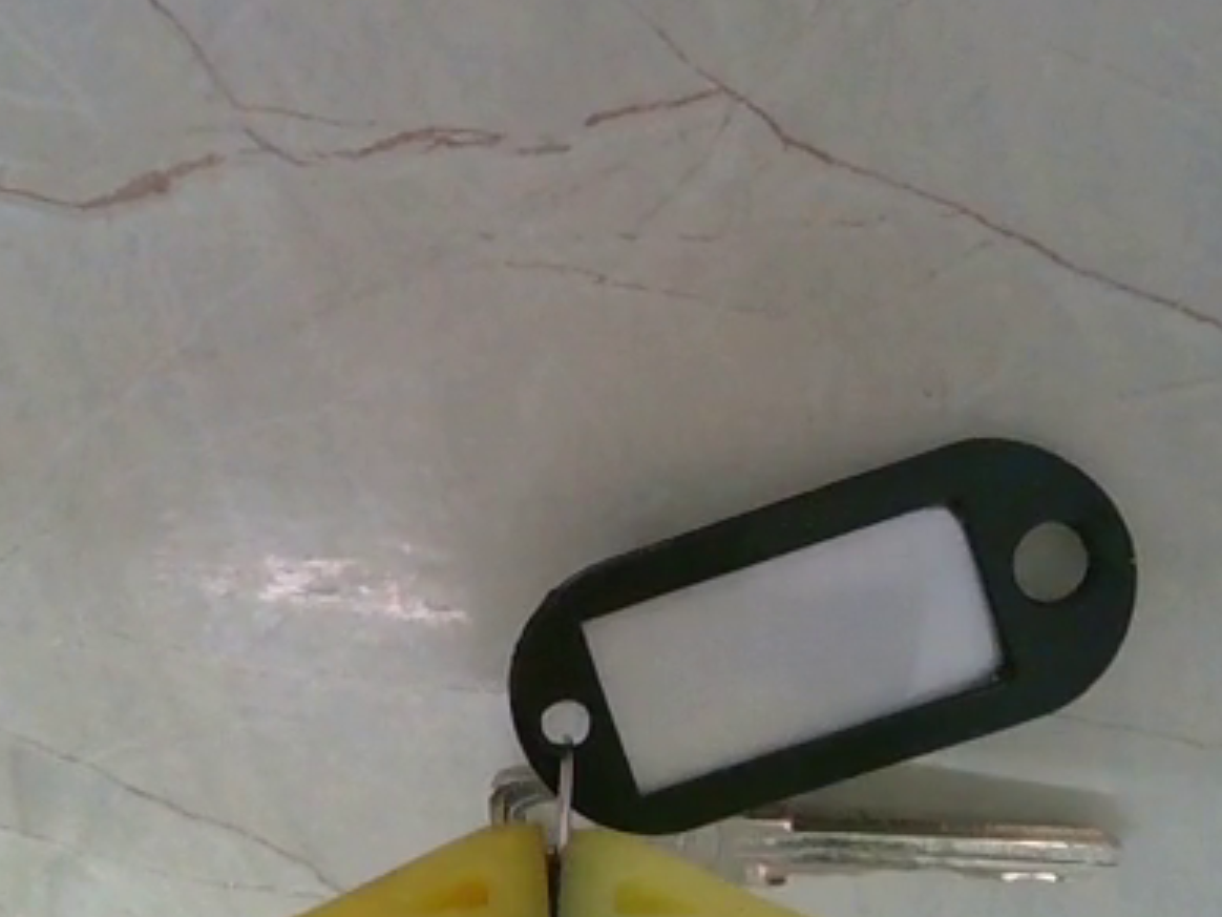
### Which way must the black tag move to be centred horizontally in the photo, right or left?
left

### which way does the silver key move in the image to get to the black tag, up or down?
up

